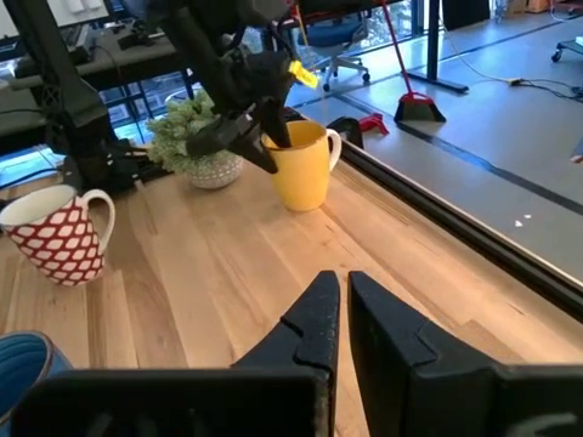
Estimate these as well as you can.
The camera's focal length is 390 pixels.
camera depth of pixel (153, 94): 329 centimeters
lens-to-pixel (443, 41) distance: 423 centimeters
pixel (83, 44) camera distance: 91 centimeters
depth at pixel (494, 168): 214 centimeters
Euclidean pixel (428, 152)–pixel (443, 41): 251 centimeters
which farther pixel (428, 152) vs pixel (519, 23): Pixel (519, 23)
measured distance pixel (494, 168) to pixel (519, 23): 331 centimeters
